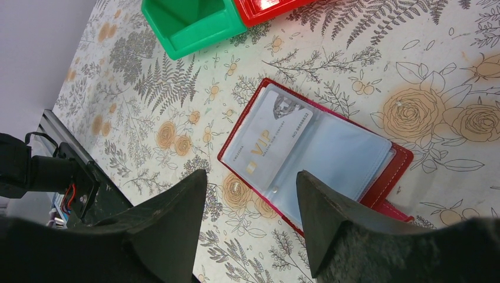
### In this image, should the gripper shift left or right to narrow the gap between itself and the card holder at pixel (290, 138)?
Right

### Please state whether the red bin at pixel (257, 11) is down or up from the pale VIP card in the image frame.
Up

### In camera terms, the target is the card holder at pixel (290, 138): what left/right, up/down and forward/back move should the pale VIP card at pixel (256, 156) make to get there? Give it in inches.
Right by 1.2 in / up by 0.7 in / back by 0.7 in

